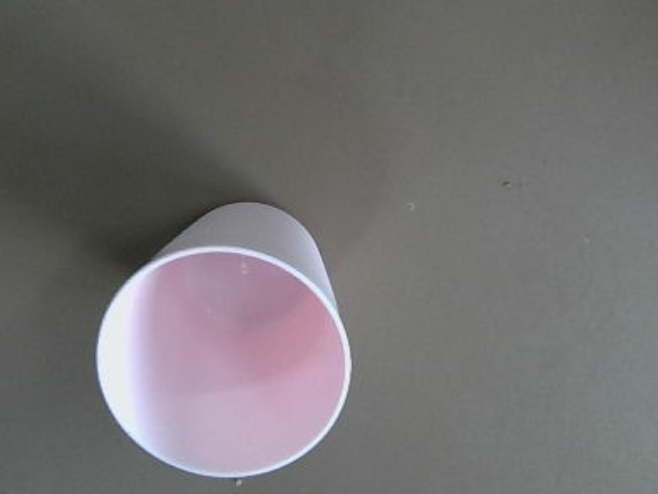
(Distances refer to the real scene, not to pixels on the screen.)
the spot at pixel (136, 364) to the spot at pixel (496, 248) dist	0.146 m
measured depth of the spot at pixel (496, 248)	0.310 m
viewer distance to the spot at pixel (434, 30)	0.282 m
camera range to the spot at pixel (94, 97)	0.290 m
